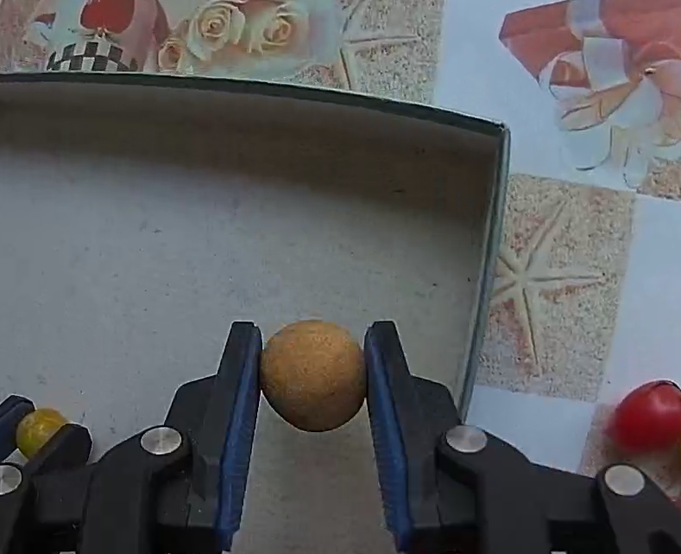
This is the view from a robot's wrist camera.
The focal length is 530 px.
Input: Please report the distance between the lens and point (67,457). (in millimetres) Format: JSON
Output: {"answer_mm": 159}
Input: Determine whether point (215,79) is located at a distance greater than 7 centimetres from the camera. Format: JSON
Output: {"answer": true}
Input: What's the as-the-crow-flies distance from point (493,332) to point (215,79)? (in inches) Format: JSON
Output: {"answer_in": 4.2}
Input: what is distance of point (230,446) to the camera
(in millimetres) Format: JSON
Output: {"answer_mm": 81}
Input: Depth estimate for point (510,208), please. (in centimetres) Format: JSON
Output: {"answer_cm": 14.9}
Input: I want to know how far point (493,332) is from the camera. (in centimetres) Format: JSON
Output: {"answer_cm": 15.2}
